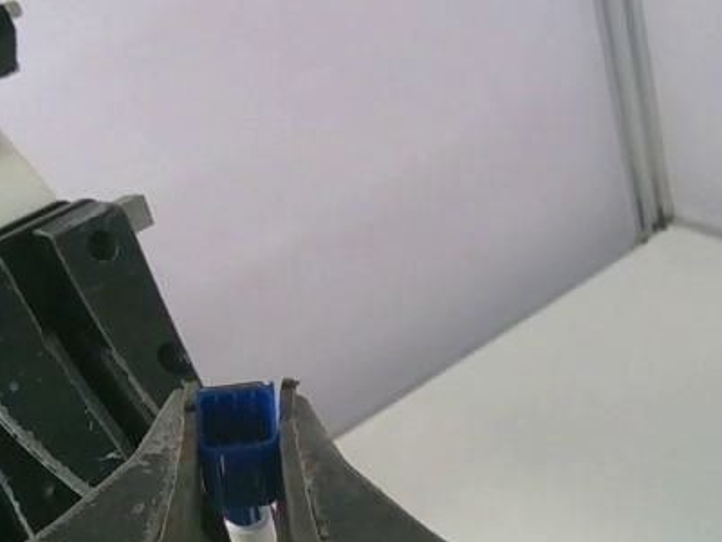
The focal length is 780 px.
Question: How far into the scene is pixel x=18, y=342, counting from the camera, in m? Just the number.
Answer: 0.163

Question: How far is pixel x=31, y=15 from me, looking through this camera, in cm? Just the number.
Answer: 60.2

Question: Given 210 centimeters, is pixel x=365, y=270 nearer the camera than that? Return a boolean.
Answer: true

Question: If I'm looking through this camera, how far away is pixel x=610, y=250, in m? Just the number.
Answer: 0.995

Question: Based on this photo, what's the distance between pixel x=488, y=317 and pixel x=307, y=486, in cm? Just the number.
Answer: 85.5

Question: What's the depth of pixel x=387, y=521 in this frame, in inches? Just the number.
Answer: 3.4

